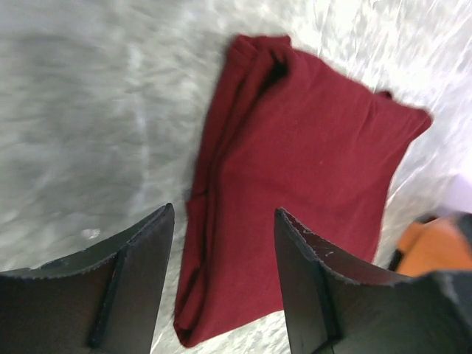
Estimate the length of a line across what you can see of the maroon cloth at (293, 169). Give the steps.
True size ≈ 19.6 cm
Endpoints: (224, 332), (335, 72)
Apparent size = sqrt((335 - 224)^2 + (332 - 72)^2) = 283 px
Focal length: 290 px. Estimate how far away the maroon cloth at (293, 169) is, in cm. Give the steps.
Distance from the camera = focal length * true size / apparent size = 290 * 19.6 / 283 = 20.1 cm
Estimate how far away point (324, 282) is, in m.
0.07
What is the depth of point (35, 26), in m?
0.10
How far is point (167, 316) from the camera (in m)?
0.21
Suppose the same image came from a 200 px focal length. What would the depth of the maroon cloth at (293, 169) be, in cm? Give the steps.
Distance from the camera = focal length * true size / apparent size = 200 * 19.6 / 283 = 13.9 cm
